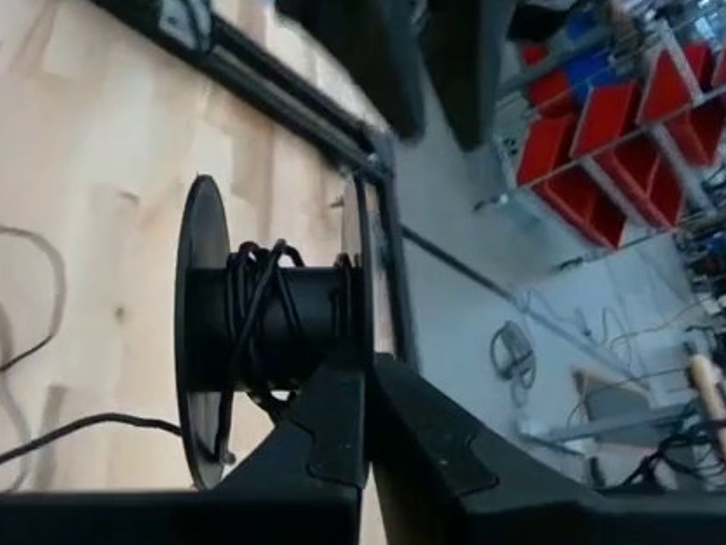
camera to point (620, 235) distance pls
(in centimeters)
359.0
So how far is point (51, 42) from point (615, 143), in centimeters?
291.3
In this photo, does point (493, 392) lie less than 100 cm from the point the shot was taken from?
no
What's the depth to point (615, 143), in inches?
113.4
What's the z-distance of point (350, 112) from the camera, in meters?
0.729
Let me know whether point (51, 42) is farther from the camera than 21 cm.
yes
